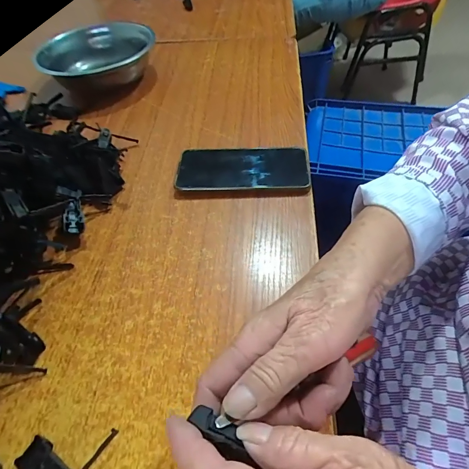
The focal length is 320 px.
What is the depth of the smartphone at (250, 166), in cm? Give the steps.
Opposite edges: (177, 170), (309, 168)
Physical size across the view ≈ 17.1 cm
Apparent size = √((309 − 177)² + (170 − 168)²) = 132 px
Distance from the camera = focal length × physical size / apparent size = 320 × 17.1 / 132 = 41.5 cm
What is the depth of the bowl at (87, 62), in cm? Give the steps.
Opposite edges: (34, 63), (155, 39)
Physical size across the view ≈ 23.2 cm
Apparent size = √((155 − 34)² + (63 − 39)²) = 123 px
Distance from the camera = focal length × physical size / apparent size = 320 × 23.2 / 123 = 60.4 cm
